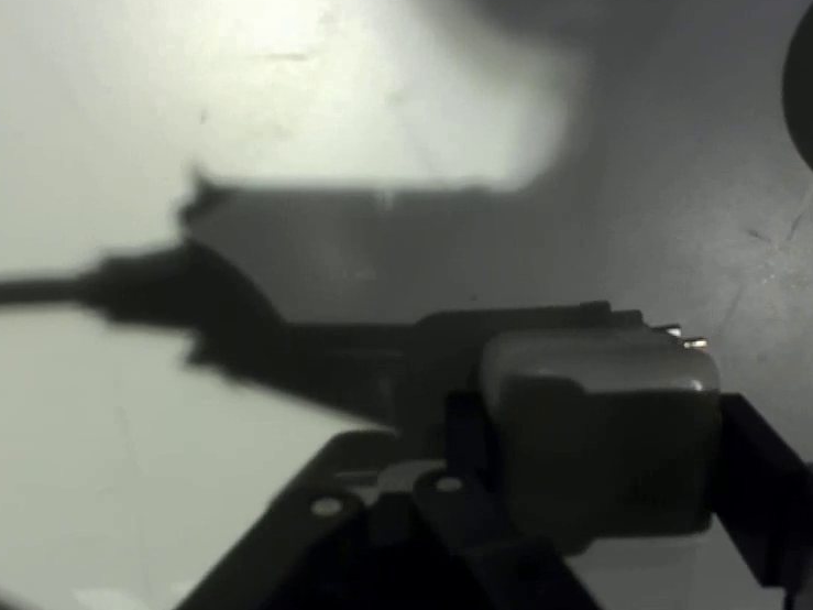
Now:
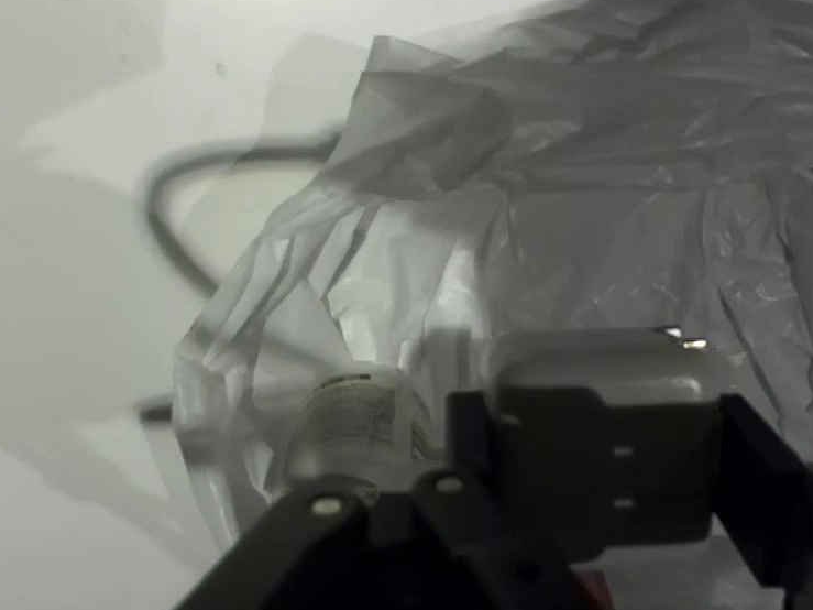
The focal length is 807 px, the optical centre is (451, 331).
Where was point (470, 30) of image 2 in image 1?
out of view
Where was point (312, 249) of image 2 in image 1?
out of view
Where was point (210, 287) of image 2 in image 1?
out of view
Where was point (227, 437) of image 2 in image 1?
out of view
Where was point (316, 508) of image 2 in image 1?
on the gripper
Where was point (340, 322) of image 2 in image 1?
out of view
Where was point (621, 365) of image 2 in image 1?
moved
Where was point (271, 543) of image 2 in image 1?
on the gripper
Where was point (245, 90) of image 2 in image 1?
out of view
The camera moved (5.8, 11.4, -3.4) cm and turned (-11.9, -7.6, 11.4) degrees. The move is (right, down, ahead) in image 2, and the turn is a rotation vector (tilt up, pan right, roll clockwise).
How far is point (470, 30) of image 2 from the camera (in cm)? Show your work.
Match in image 1: out of view, so can't triangulate
Depth ≈ 23.5 cm
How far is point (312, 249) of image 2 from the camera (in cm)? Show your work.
Match in image 1: out of view, so can't triangulate
Depth ≈ 23.6 cm
